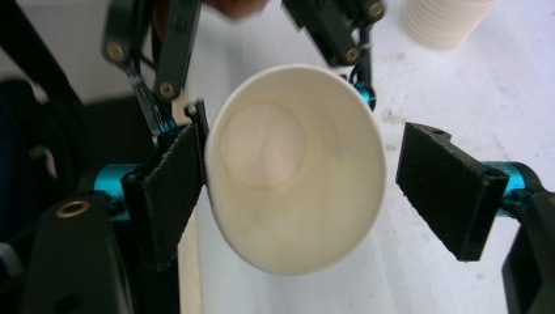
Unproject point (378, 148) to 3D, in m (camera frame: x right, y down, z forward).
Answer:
(0.037, -0.003, 0.104)

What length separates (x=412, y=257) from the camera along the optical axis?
0.202 m

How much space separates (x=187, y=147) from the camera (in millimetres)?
95

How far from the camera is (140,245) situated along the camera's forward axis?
0.238 ft

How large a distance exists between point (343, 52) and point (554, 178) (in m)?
0.233

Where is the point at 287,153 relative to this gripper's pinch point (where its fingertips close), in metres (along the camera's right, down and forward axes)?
(-0.004, -0.008, 0.036)

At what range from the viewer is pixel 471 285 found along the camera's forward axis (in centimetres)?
19.6

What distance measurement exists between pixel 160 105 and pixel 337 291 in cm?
16.0

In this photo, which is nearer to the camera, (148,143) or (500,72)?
(500,72)

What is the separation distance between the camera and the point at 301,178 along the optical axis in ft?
0.469

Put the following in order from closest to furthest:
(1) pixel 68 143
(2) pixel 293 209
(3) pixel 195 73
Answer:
(2) pixel 293 209, (3) pixel 195 73, (1) pixel 68 143

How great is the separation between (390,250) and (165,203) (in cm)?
17.7

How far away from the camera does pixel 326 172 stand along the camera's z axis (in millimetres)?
133

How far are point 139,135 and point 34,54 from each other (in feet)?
0.737

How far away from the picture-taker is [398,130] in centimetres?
24.8

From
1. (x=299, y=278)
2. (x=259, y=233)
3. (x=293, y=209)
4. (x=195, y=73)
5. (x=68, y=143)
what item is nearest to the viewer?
(x=259, y=233)

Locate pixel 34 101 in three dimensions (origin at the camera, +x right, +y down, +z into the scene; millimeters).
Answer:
(-283, -65, 330)

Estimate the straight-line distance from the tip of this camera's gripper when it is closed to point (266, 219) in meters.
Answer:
0.024

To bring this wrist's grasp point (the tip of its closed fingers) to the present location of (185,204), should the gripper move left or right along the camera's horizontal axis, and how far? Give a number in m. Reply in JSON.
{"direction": "left", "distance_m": 0.038}

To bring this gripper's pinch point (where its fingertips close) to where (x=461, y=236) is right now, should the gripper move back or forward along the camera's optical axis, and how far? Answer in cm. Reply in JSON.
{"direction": "back", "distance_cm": 3.4}

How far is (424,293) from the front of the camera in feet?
0.632

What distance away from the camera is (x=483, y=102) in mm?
265

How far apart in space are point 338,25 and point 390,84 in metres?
0.166

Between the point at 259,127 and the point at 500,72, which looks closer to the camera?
the point at 259,127

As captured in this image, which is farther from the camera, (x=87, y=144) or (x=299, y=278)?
(x=87, y=144)

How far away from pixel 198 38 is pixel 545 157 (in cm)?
33.4

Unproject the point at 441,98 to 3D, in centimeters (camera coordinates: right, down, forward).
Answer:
(15.4, -5.4, 26.5)
